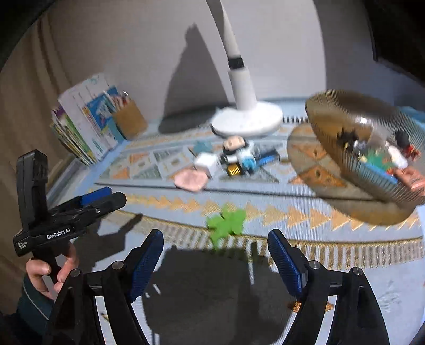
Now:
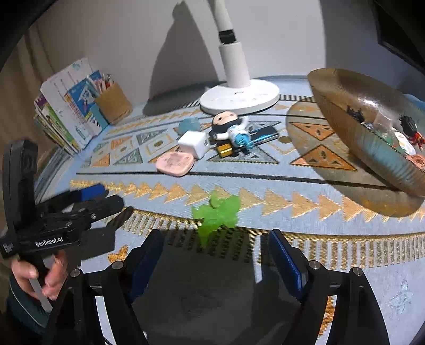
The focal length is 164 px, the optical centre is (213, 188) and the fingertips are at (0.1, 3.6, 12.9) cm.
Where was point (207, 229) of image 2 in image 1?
[219, 235]
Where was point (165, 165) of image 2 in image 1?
[183, 182]
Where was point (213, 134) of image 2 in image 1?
[224, 157]
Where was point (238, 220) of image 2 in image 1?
[243, 228]
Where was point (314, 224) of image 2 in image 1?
[305, 232]
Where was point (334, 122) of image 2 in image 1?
[324, 146]
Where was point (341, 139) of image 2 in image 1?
[333, 159]
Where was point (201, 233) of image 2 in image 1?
[214, 238]
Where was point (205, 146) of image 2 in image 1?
[217, 167]
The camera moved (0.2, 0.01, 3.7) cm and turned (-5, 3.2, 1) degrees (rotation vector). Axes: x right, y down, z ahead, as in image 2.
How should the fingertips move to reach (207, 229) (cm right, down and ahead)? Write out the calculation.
In image 1: (219, 235)
Lens distortion: small
With the camera's turn undone = (219, 235) rotated by (5, -3.2, -1) degrees = (210, 220)
Parallax in y = 220 - 229 = -9 px, too small to triangulate
Estimated depth ≈ 14.3 cm
Right of the camera = (x - centre x) * depth / focal length = (207 - 213) * 14.3 / 164 = -0.5 cm
Down from the camera = (y - centre y) * depth / focal length = (229 - 188) * 14.3 / 164 = 3.6 cm
From the fingertips = (right, down, depth) - fingertips = (-0.5, 3.6, 14.3) - (0.1, 3.6, 12.9) = (-0.6, 0.0, 1.4) cm
Between the fingers? maybe
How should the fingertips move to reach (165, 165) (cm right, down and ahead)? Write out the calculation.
In image 1: (183, 182)
Lens distortion: small
With the camera's turn undone = (183, 182) rotated by (5, -3.2, -1) degrees = (173, 168)
Parallax in x = 173 - 165 = 8 px, too small to triangulate
Estimated depth ≈ 20.1 cm
Right of the camera ≈ -6.1 cm
Down from the camera ≈ -2.8 cm
From the fingertips = (right, down, depth) - fingertips = (-6.1, -2.8, 20.1) - (0.1, 3.6, 12.9) = (-6.2, -6.4, 7.2) cm
Between the fingers? no
